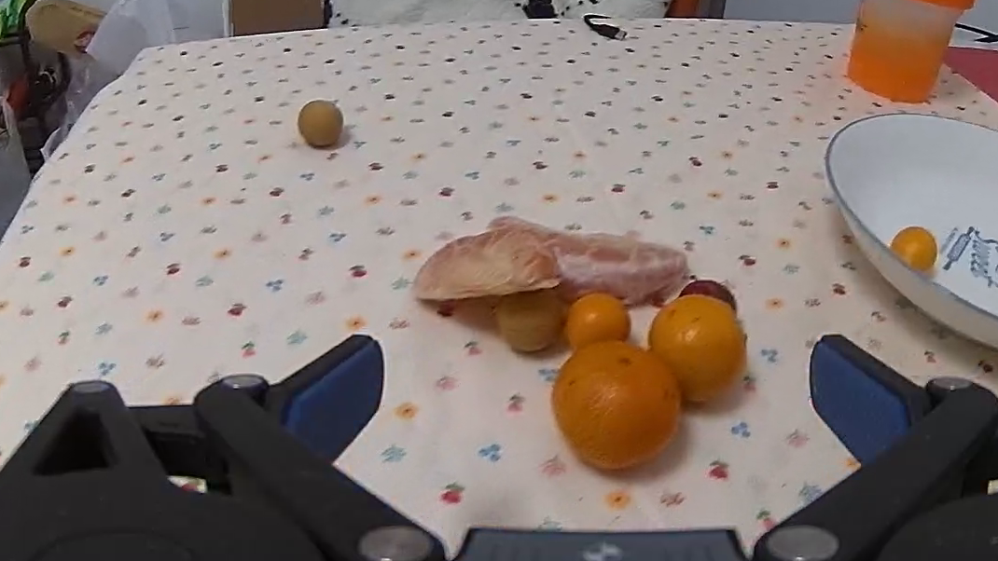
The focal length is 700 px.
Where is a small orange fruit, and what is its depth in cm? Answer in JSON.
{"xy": [596, 321], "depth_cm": 25.1}
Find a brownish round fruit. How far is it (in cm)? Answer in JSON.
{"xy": [529, 322], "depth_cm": 25.0}
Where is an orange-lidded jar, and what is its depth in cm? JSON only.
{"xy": [907, 22], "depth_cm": 48.9}
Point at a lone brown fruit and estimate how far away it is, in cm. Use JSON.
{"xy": [321, 122], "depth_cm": 36.4}
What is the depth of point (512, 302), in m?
0.252
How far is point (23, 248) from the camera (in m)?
0.258
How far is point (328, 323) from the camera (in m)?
0.259
